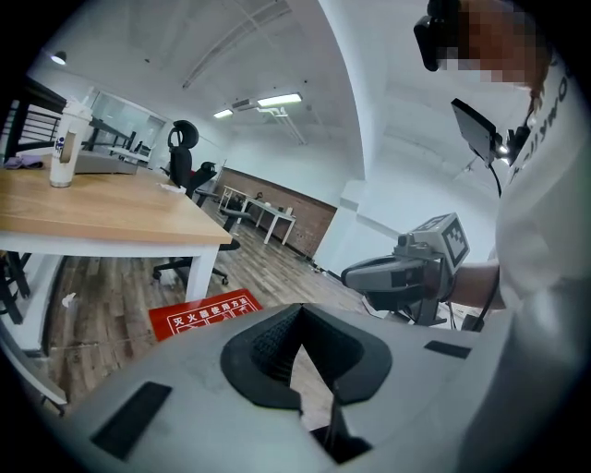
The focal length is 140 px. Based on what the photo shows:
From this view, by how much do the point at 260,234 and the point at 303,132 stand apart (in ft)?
10.273

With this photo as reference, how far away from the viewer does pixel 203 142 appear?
14.028ft

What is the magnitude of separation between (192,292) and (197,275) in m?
0.072

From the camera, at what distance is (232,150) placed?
16.252 ft

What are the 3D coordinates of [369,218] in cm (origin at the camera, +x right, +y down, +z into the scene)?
(145.4, -37.4, 268.8)

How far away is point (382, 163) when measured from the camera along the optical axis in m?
2.581

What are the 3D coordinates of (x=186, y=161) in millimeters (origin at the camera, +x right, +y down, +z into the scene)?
(-596, -399, 567)

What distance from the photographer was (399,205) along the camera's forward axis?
2.439 metres

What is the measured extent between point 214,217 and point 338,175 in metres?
3.178

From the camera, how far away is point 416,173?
2268 millimetres

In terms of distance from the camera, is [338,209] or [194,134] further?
[338,209]

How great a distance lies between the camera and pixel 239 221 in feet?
11.811

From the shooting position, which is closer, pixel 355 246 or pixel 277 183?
pixel 355 246

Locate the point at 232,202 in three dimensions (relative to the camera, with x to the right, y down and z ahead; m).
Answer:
(-1.955, -0.994, 3.811)

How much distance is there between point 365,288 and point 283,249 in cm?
311.7

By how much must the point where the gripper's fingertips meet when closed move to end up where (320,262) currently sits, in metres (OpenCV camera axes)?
(0.474, 0.525, 2.923)

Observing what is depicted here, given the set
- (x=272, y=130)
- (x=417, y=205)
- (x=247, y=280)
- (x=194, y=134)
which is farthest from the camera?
(x=272, y=130)

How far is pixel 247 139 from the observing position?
4.592 m

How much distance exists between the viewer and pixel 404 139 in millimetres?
2071

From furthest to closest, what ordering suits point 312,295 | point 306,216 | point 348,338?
point 306,216 → point 312,295 → point 348,338

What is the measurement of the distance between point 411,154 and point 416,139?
41.2cm

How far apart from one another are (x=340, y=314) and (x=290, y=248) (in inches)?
140.16

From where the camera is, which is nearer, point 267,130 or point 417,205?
point 417,205

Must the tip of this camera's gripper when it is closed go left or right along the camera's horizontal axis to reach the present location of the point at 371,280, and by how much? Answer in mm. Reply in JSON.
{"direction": "right", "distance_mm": 80}

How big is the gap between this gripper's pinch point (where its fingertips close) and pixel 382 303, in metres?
0.134

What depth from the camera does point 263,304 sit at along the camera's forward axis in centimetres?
126.2

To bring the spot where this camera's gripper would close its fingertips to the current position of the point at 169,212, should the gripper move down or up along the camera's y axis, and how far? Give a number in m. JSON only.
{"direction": "up", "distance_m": 0.128}
